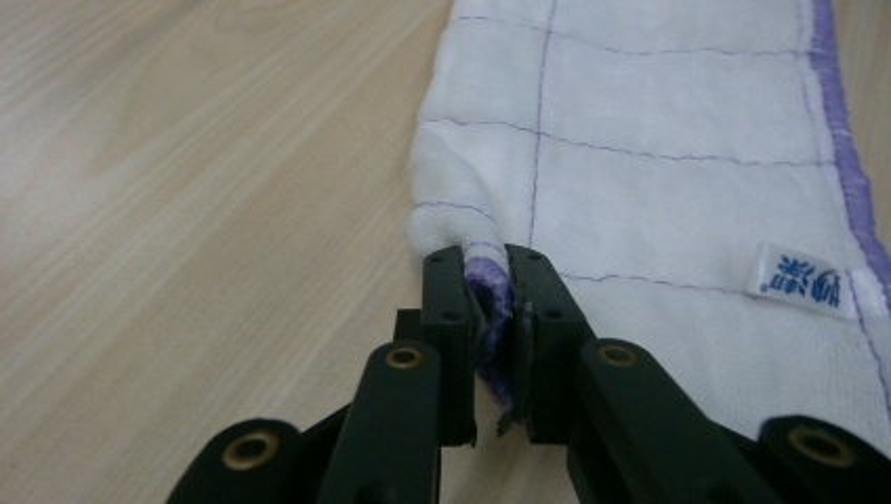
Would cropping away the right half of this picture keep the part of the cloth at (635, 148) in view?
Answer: no
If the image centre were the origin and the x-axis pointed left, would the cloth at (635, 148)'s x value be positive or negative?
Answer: negative
